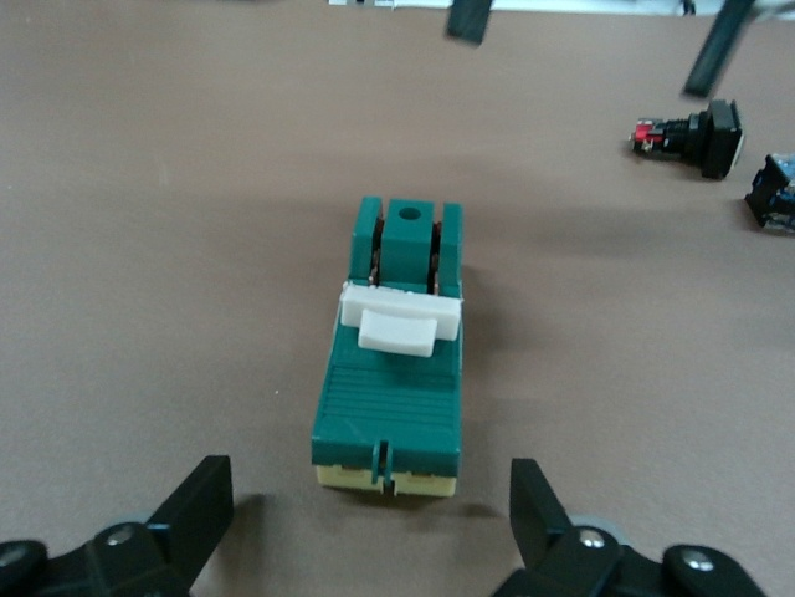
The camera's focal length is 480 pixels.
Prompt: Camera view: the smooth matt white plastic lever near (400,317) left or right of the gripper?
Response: Right.

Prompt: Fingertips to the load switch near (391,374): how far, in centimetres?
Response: Around 4.1 centimetres.

